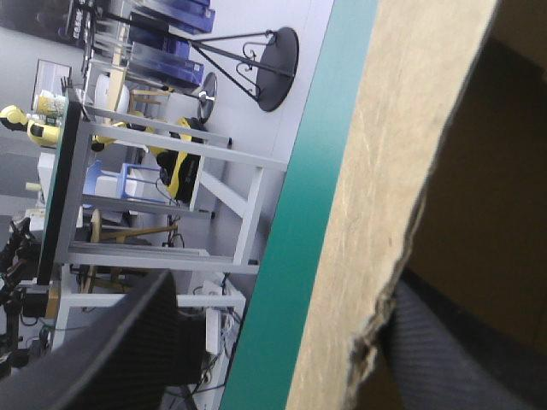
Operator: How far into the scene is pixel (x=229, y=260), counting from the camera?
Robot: 2285 mm from the camera.
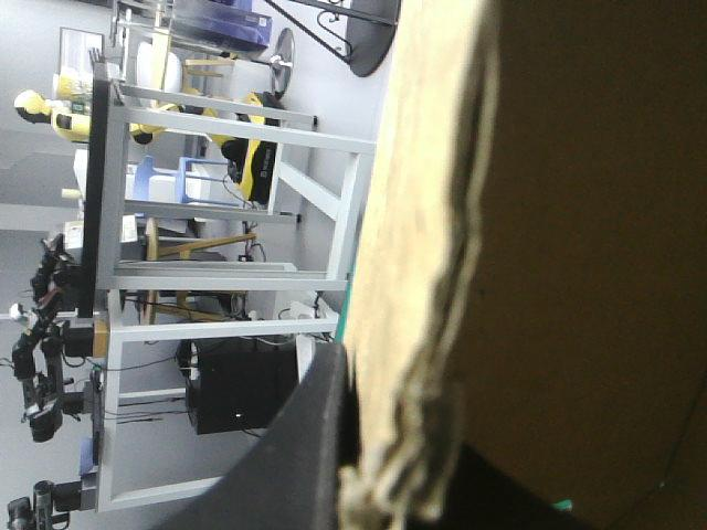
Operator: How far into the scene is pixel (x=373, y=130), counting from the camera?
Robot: 2360 mm from the camera.
